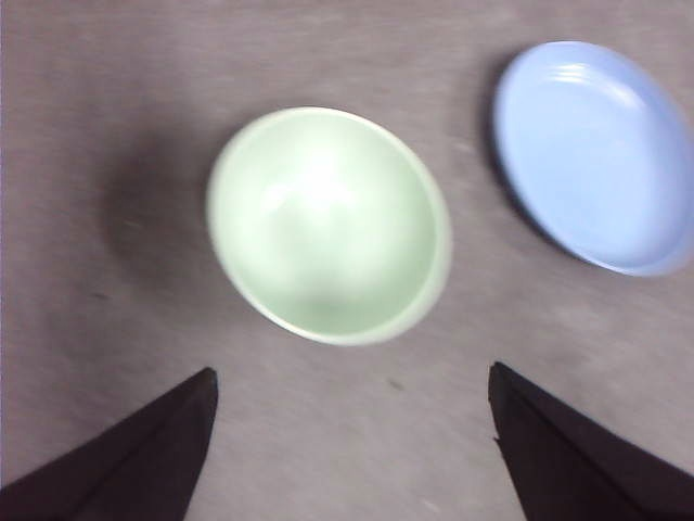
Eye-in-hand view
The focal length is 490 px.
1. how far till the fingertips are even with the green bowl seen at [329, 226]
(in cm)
approx. 21.0 cm
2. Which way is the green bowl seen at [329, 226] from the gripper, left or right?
left
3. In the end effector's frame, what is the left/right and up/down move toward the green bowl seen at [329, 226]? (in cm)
1.8 cm to the left, 2.2 cm down
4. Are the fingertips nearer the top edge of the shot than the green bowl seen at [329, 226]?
no
